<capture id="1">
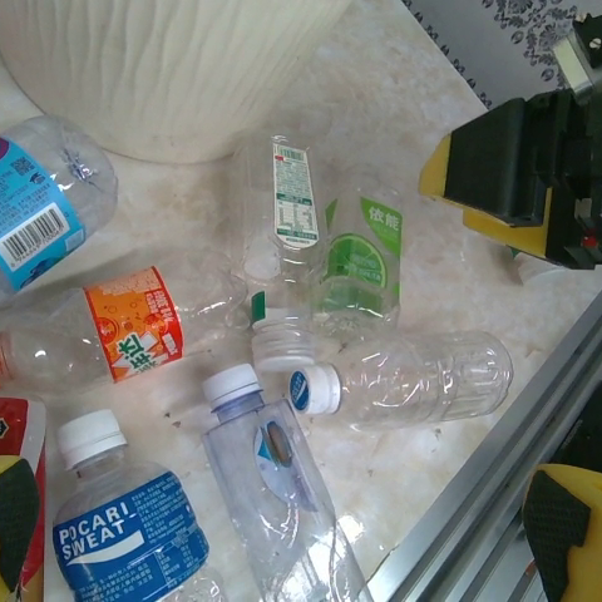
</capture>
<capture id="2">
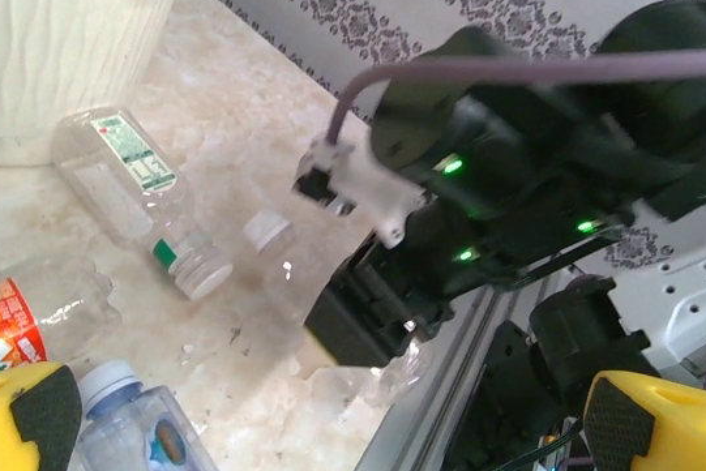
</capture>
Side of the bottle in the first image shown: left.
